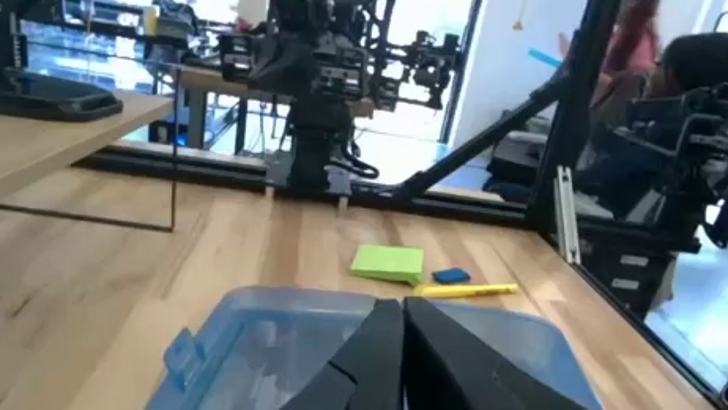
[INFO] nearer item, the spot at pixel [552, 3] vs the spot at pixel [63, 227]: The spot at pixel [63, 227]
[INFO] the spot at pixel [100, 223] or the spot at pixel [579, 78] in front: The spot at pixel [100, 223]
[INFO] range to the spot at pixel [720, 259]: 3.632 m
